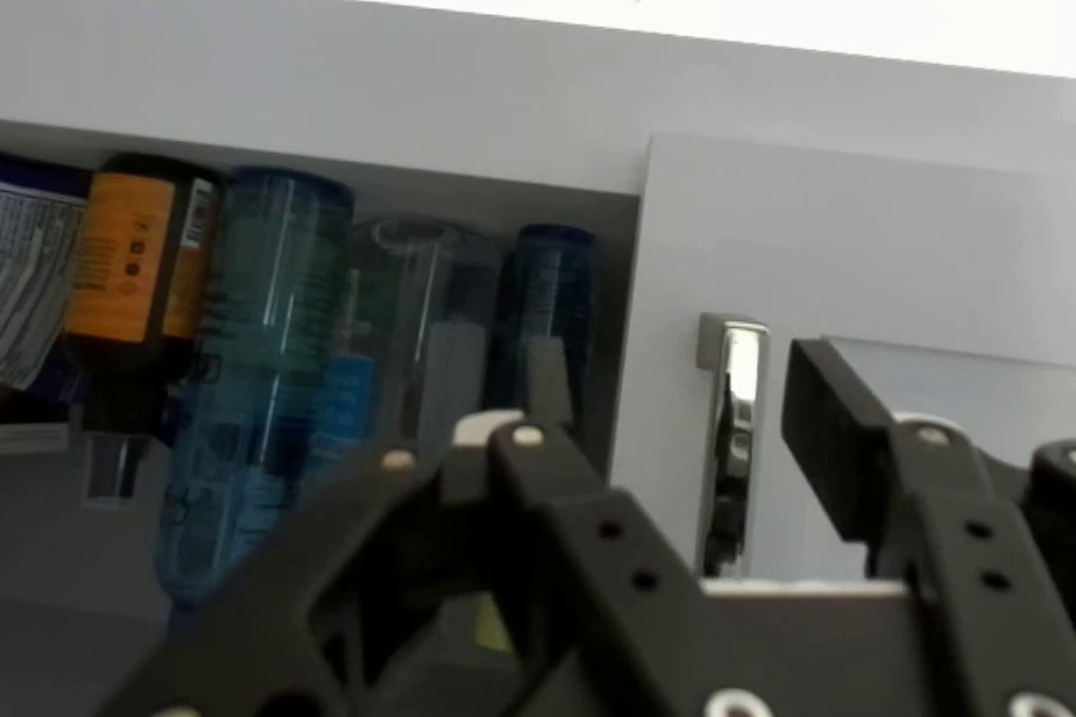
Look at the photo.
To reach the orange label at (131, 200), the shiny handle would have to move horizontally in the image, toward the left.
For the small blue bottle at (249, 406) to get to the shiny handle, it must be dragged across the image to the right.
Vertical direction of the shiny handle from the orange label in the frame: down
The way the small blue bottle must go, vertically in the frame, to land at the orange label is up.
